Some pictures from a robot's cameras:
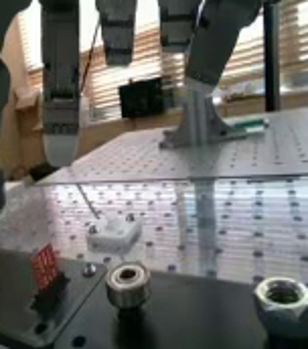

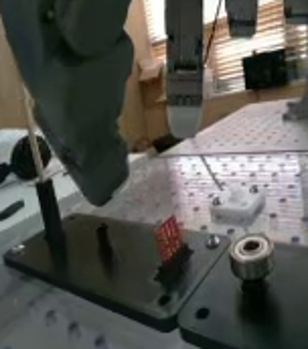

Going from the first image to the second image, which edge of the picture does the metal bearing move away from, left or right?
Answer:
left
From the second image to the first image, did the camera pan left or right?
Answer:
right
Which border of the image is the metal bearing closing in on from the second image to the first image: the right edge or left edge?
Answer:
left edge
